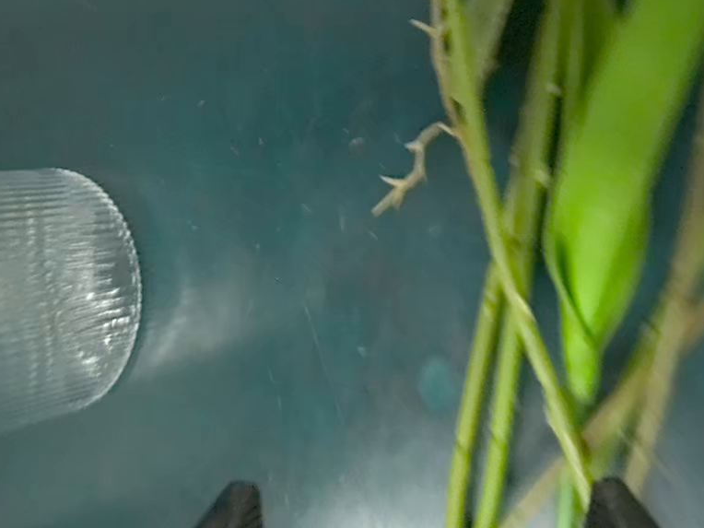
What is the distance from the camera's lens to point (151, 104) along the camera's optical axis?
23.5 cm

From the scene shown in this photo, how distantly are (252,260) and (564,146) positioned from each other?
0.364ft

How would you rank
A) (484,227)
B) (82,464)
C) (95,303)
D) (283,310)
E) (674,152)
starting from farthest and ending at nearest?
(82,464), (95,303), (283,310), (484,227), (674,152)

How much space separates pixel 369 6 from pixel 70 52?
0.132 metres

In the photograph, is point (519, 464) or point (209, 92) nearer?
point (519, 464)

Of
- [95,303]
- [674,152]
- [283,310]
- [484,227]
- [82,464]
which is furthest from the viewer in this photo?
[82,464]

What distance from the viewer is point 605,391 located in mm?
171

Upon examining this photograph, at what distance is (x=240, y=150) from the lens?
21.9cm

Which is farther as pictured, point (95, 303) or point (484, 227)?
point (95, 303)

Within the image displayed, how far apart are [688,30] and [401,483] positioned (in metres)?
0.145

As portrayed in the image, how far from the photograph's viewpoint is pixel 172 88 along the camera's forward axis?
0.230 meters

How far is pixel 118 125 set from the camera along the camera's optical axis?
0.796 ft

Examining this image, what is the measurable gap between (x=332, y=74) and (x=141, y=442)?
14.6 centimetres

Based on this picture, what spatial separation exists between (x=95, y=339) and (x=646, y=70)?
8.02 inches

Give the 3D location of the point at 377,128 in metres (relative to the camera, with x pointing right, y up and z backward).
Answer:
(0.009, 0.042, -0.195)

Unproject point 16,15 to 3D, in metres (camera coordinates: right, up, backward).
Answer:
(-0.141, 0.100, -0.264)

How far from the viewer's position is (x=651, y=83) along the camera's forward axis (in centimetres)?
13.9

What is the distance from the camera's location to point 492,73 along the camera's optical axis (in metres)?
0.177

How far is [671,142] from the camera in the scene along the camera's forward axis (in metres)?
0.158

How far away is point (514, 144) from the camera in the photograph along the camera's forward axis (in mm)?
176

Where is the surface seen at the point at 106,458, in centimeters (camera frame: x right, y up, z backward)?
(-9.1, -6.6, -25.6)

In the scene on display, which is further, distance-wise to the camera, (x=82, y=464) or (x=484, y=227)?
(x=82, y=464)

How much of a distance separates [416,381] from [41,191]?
149 mm
